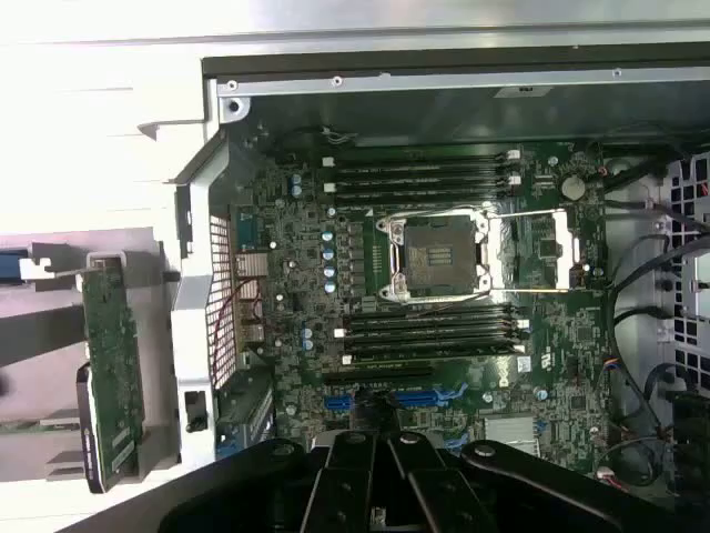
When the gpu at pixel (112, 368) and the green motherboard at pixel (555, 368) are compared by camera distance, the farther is the green motherboard.
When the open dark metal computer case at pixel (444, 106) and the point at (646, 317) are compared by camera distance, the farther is the point at (646, 317).
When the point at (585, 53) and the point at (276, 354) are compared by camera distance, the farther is the point at (276, 354).
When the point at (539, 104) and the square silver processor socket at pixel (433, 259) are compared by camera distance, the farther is the square silver processor socket at pixel (433, 259).
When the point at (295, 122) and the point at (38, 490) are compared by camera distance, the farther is the point at (38, 490).
